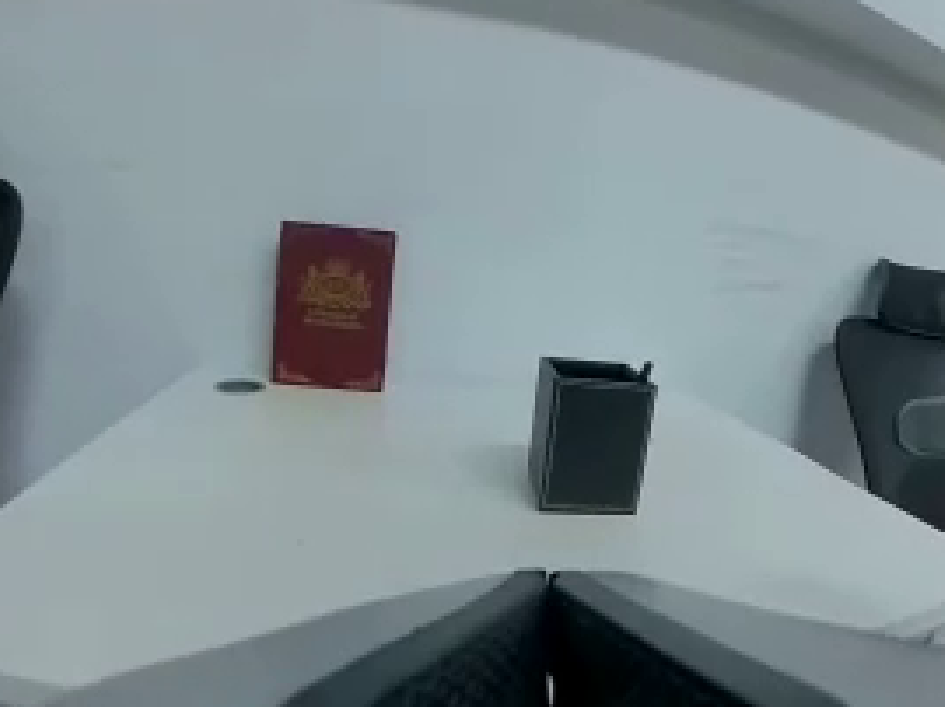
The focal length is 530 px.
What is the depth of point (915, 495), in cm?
82.1
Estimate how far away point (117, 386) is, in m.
0.65
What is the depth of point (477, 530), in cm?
38.4
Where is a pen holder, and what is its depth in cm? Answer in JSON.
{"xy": [593, 439], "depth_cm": 42.2}
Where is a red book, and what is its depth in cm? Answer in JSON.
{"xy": [330, 302], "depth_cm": 67.6}
